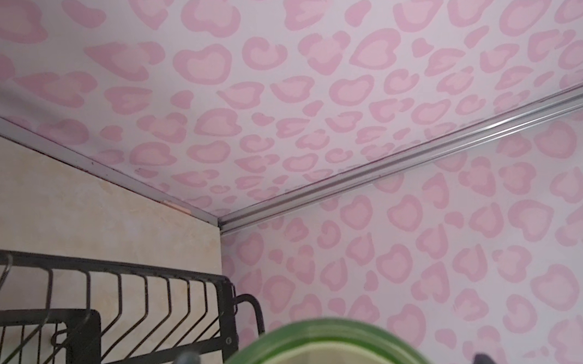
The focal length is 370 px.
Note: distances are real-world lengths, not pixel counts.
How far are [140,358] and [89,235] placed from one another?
221 mm

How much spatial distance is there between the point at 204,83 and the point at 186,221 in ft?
1.063

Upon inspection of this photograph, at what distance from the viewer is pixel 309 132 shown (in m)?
0.652

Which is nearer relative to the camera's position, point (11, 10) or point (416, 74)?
point (11, 10)

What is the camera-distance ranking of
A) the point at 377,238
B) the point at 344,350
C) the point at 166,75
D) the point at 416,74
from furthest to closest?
the point at 377,238 > the point at 416,74 > the point at 166,75 > the point at 344,350

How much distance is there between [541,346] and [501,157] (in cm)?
32.2

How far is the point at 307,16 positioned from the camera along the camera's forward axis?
0.443 meters

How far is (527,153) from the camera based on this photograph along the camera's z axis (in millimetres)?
670

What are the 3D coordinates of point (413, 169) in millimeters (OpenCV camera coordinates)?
(264, -25, 759)

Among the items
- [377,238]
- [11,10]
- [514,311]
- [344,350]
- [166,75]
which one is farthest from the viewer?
[377,238]

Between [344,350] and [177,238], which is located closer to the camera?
[344,350]

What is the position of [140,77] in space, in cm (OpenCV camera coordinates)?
(-19.0, -12.7, 49.0)

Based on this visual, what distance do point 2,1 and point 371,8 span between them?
38.6 centimetres

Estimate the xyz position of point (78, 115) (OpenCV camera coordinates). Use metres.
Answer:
(-0.286, -0.087, 0.530)

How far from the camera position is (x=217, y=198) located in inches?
31.72

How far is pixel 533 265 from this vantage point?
24.27 inches

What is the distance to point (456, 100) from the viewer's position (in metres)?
0.630

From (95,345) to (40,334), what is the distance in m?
0.061

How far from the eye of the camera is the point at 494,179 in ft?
2.241

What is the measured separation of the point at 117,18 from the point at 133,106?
5.52 inches

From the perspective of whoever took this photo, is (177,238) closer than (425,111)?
No

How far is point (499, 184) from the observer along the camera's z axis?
0.677 meters

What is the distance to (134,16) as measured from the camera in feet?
1.357
